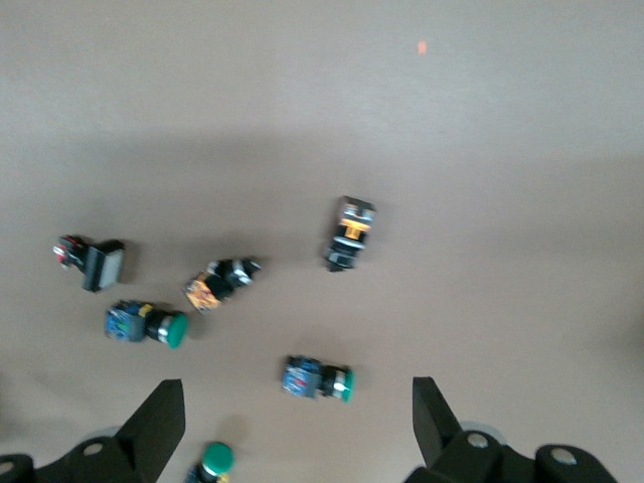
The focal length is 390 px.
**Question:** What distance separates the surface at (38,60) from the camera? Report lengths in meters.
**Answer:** Depth: 0.362 meters.

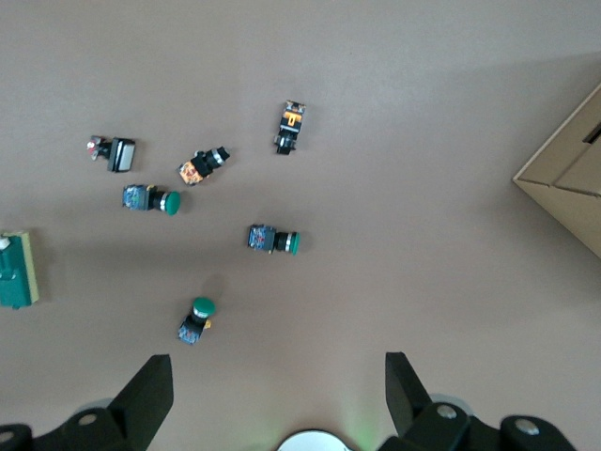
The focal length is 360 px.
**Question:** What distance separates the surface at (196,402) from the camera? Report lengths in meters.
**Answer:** Depth: 0.674 meters.

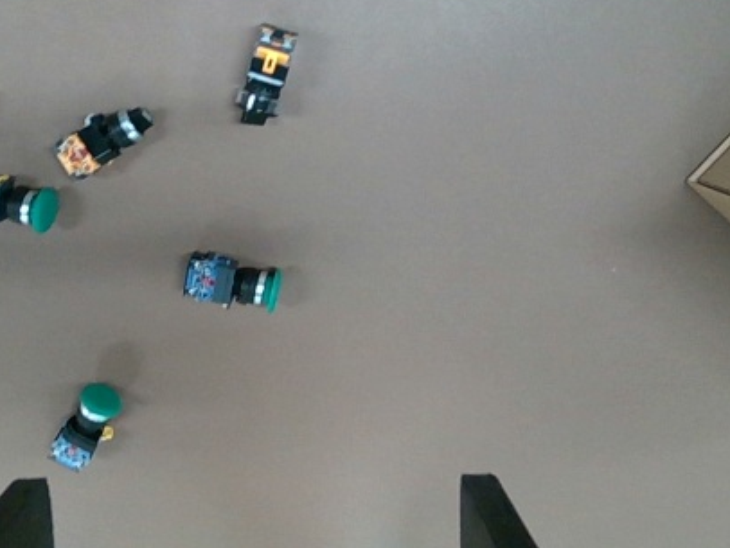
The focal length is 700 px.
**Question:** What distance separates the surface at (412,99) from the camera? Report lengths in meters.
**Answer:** Depth: 0.558 meters.

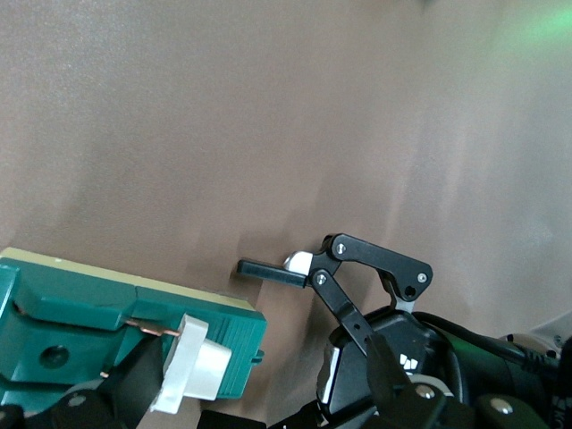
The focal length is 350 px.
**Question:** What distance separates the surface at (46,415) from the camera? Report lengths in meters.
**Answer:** Depth: 0.103 meters.

